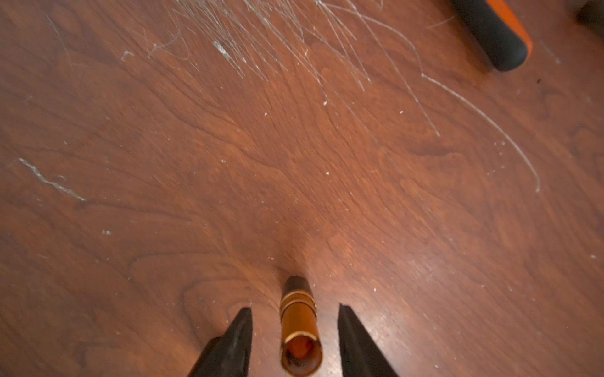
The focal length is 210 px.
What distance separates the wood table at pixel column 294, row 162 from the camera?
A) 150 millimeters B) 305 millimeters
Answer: A
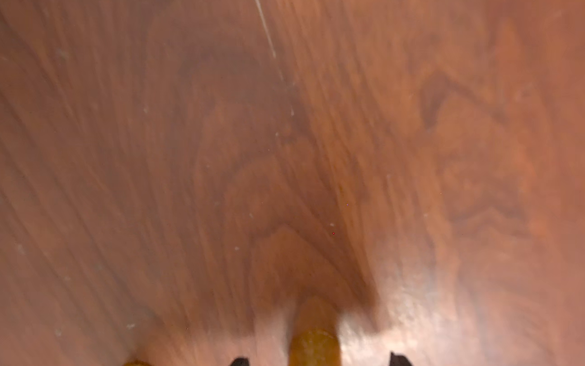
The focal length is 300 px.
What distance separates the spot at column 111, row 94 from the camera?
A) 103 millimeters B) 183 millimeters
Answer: A
